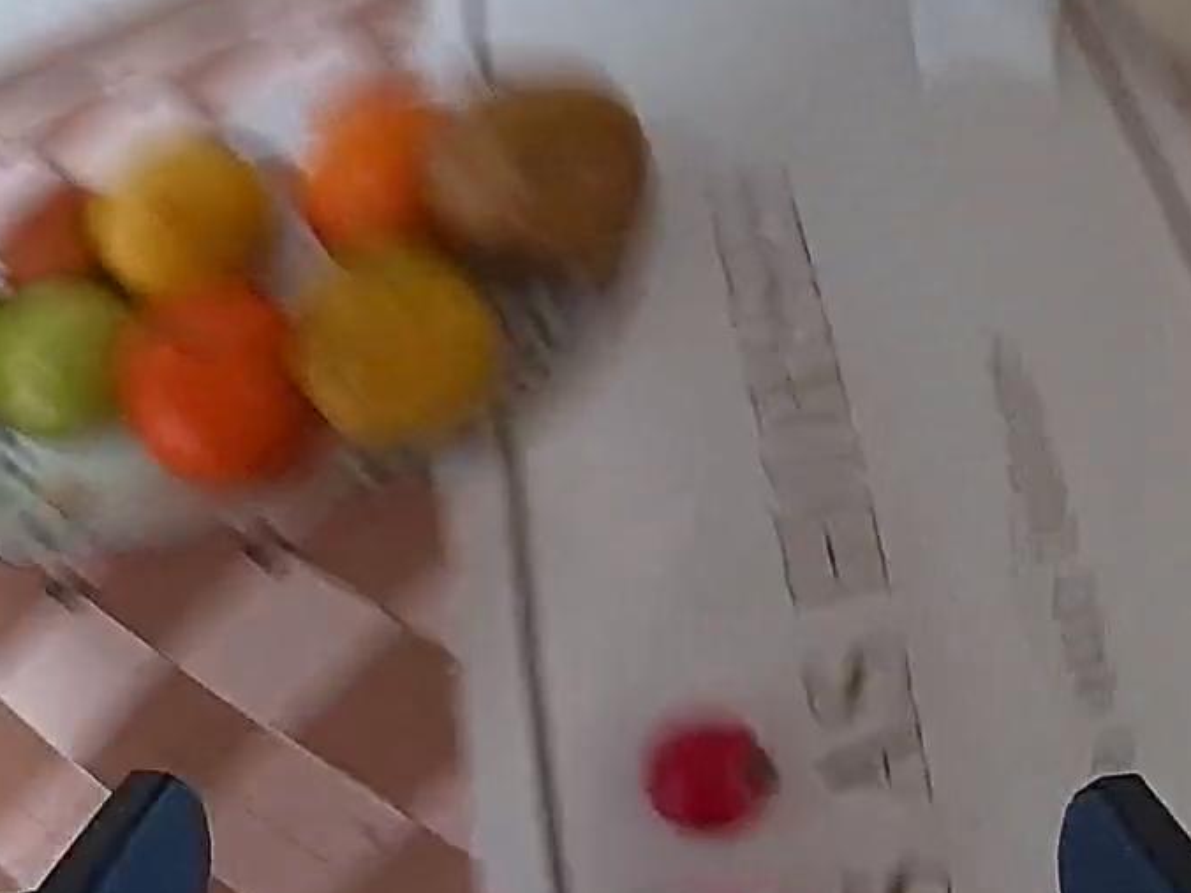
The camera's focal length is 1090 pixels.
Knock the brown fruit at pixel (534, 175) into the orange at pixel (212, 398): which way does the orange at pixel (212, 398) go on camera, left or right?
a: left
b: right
a
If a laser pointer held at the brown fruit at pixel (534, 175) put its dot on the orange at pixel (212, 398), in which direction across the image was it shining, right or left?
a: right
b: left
b
